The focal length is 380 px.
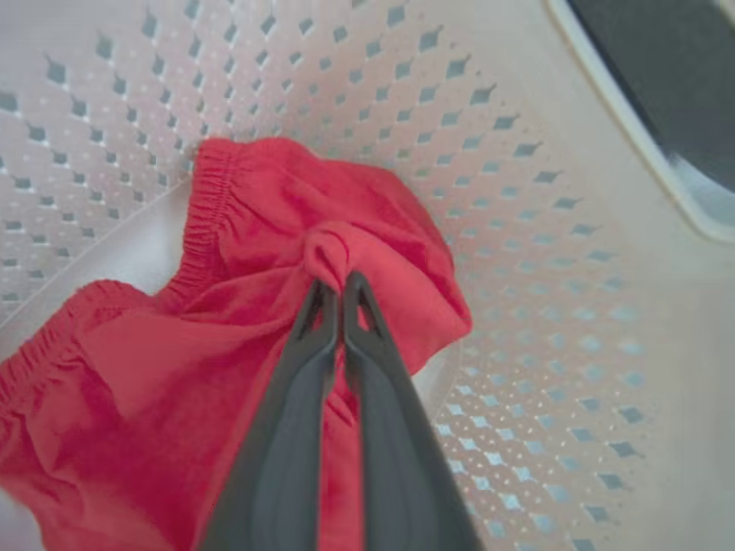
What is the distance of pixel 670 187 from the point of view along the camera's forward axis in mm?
114

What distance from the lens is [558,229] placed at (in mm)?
141

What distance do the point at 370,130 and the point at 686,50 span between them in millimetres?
194

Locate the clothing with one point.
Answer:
[236, 343]

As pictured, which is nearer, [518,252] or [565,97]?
[565,97]

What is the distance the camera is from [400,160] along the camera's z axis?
15.5cm

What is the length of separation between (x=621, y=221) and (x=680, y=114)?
180 mm

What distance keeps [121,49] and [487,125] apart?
111 mm

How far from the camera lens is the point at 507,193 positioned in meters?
0.143

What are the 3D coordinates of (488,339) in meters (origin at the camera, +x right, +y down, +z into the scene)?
(0.053, 0.028, 0.174)

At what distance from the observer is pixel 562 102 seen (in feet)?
0.369

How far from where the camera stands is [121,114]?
101 mm

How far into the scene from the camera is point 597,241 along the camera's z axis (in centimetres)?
13.4

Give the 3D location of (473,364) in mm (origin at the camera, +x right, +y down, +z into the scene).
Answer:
(47, 40, 177)

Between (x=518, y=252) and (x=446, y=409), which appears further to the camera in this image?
(x=446, y=409)

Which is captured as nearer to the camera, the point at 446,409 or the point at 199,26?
the point at 199,26

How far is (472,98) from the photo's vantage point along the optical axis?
0.124m

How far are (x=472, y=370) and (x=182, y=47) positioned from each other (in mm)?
167
